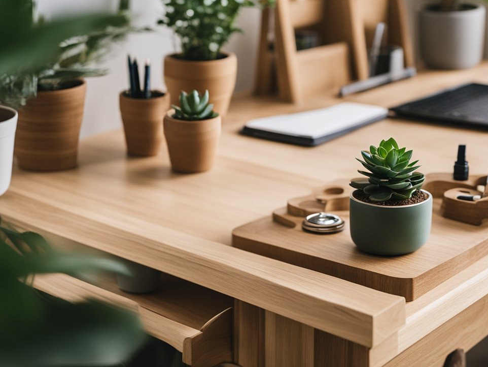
Please tell me the depth of the terracotta pot @ (50, 129) as seen from the camera.
[A] 26.5 ft
[B] 14.9 ft
[C] 4.7 ft
[D] 8.4 ft
[C]

How far are the white ceramic pot @ (452, 37) and the laptop keyboard @ (466, 104) from each other?
[A] 0.5 ft
[B] 1.1 ft
[C] 2.1 ft
[B]

What's the z-distance of the wooden tray from the camera?
[A] 7.5 ft
[B] 3.9 ft
[B]

Give me the depth of the white notepad.
[A] 19.8 ft
[B] 10.3 ft
[C] 5.4 ft
[D] 38.0 ft
[C]

How far does the green ceramic pot @ (390, 226) lie from the point of view of this shot?
[A] 7.7 ft
[B] 15.5 ft
[C] 3.8 ft
[C]

Guess how far the white ceramic pot @ (452, 37) is from the lens.
[A] 6.7 ft
[B] 10.5 ft
[A]

